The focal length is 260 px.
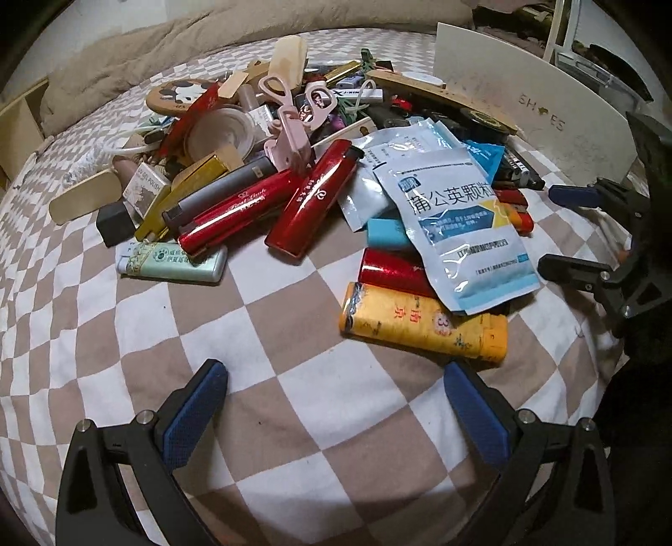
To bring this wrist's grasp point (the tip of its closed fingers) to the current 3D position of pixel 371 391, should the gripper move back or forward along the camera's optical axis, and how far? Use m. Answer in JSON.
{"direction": "back", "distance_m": 0.035}

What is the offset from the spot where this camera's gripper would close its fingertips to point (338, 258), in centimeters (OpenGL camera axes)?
(0.3, 5.0, 0.0)

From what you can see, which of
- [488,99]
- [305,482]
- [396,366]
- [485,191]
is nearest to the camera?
[305,482]

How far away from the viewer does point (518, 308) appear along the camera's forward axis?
11.0 centimetres

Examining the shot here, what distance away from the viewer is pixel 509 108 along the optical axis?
0.672 feet

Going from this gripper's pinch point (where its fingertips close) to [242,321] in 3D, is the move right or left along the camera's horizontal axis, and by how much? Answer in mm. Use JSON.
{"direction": "left", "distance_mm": 42}

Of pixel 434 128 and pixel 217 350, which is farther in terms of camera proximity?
pixel 434 128

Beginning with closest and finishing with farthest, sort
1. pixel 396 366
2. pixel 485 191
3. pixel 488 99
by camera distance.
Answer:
pixel 396 366
pixel 485 191
pixel 488 99

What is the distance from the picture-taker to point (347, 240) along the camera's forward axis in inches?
5.37

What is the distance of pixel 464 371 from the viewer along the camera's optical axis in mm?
87

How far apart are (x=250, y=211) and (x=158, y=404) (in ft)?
0.358

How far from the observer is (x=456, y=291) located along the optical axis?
10.3 cm

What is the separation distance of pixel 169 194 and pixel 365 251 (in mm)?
132

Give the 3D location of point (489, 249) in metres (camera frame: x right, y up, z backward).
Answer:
(0.076, 0.019, -0.108)

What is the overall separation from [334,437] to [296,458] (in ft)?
0.057

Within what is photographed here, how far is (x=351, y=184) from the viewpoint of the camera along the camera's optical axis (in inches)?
5.61

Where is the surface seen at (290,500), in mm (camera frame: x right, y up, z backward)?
(-16, -81, -72)

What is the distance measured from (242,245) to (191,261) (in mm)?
30

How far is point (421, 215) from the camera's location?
12.0 cm

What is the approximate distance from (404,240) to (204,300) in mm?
105

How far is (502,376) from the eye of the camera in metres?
0.094

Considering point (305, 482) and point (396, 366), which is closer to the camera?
point (305, 482)

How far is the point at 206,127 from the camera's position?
14.8cm

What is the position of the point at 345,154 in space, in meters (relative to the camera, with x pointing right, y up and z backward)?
(0.007, 0.078, -0.137)

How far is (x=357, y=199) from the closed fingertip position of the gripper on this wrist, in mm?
87

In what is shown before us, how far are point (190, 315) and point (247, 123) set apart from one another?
0.142 metres

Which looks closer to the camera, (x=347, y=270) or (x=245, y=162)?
(x=347, y=270)
